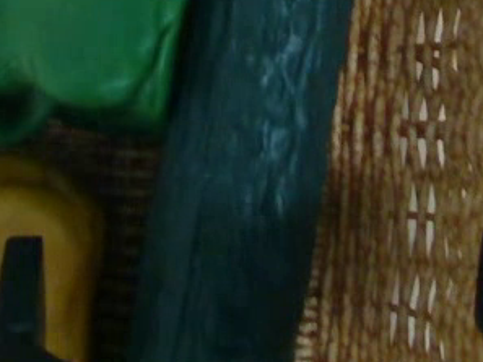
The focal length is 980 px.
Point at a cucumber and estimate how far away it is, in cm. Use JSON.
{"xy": [233, 216], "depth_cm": 21.0}
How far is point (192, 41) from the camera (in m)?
0.214
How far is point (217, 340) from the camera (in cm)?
21.3
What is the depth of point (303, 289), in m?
0.219
